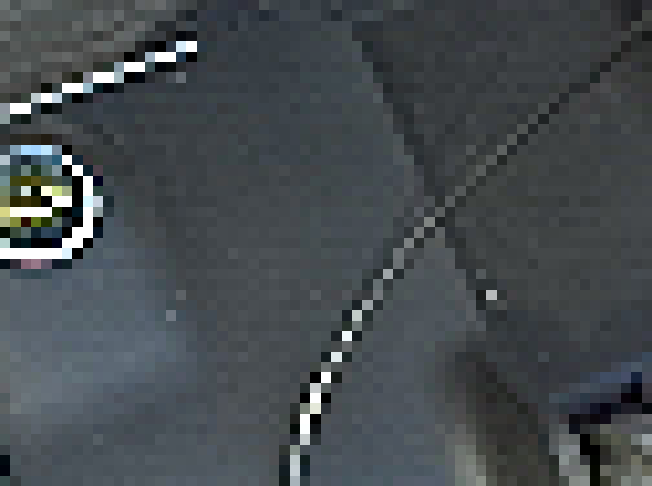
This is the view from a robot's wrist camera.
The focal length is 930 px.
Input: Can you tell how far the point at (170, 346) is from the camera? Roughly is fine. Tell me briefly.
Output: In this image, the depth of the point at (170, 346) is roughly 41 cm.
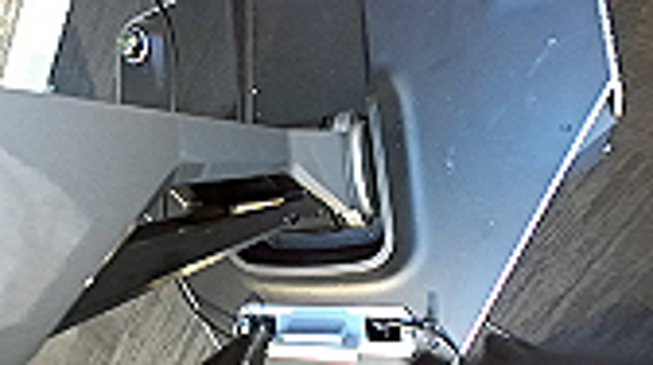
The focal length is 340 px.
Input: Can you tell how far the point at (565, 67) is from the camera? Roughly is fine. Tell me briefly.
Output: In this image, the depth of the point at (565, 67) is roughly 33 cm.
